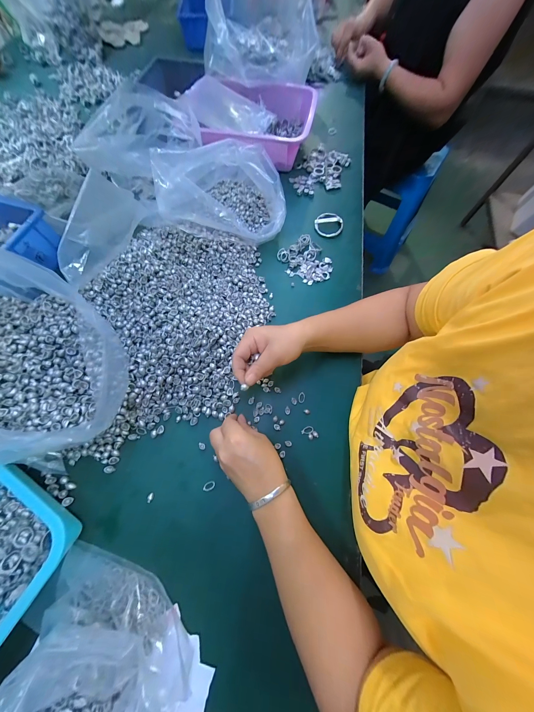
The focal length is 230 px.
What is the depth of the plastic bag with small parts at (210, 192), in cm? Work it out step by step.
Edge pixels: (154, 192), (283, 192)
Physical size ≈ 23.9 cm
Apparent size = 283 - 154 = 129 px
Distance = focal length · physical size / apparent size = 230 · 23.9 / 129 = 42.6 cm
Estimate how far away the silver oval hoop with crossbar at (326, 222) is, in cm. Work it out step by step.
Edge pixels: (314, 225), (343, 225)
Physical size ≈ 6.1 cm
Apparent size = 343 - 314 = 29 px
Distance = focal length · physical size / apparent size = 230 · 6.1 / 29 = 48.4 cm
